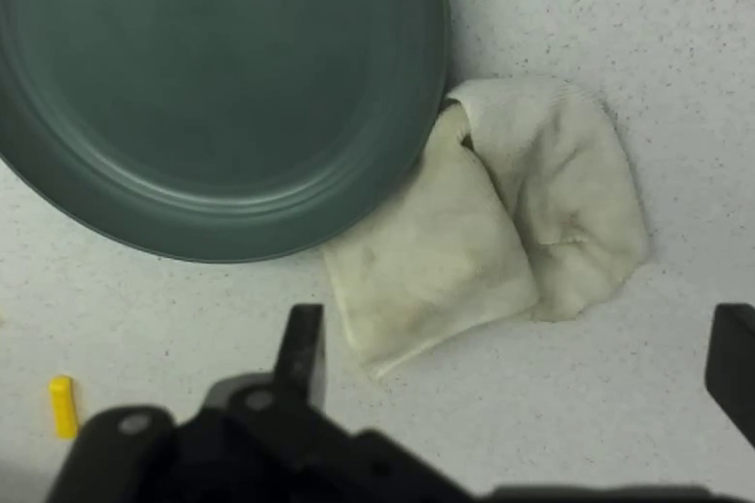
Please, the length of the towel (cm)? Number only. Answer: 17.6
